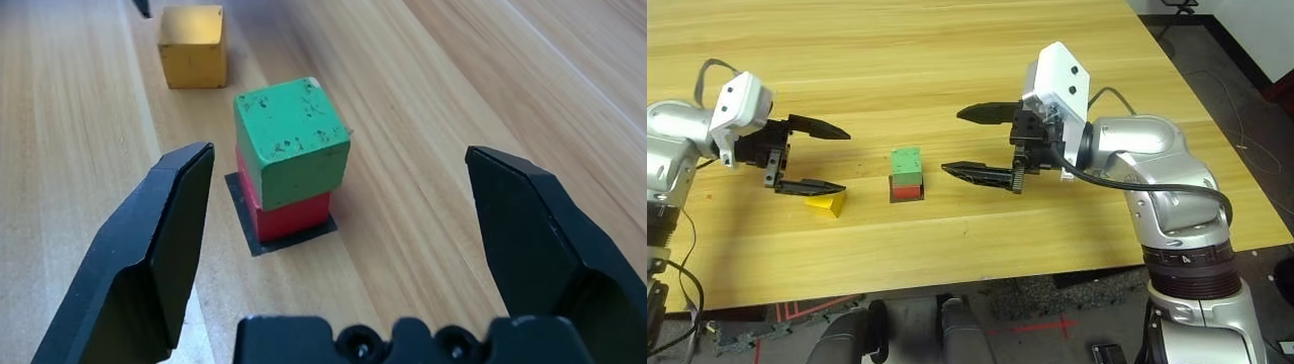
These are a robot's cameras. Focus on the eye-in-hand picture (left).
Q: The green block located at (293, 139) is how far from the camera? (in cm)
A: 19.1 cm, roughly.
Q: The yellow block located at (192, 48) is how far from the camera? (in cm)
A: 27.8 cm, roughly.
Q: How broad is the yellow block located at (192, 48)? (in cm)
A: 4.2 cm
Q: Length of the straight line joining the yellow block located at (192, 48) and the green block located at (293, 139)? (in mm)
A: About 122 mm, straight-line.
